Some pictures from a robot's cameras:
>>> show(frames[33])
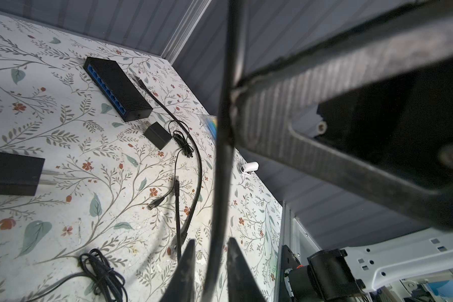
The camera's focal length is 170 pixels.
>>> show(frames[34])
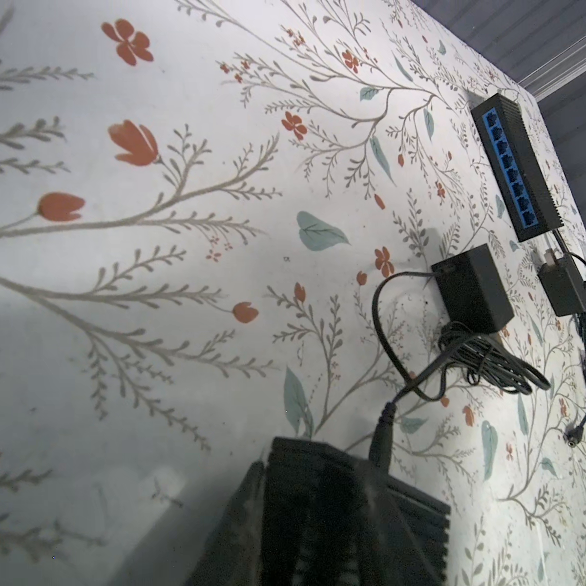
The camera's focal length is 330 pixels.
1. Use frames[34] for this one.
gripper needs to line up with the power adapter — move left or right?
right
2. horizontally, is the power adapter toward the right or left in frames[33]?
left
